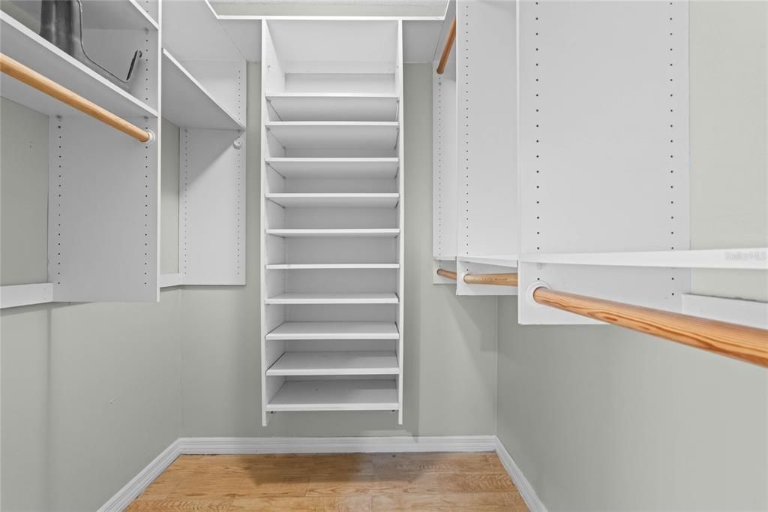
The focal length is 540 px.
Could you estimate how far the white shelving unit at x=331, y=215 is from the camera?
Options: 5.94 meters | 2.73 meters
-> 2.73 meters
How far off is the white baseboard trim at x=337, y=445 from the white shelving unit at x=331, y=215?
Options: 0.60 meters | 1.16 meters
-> 1.16 meters
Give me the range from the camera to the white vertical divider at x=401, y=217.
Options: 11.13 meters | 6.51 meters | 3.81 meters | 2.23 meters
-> 2.23 meters
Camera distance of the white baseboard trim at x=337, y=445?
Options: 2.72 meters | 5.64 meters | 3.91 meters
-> 2.72 meters
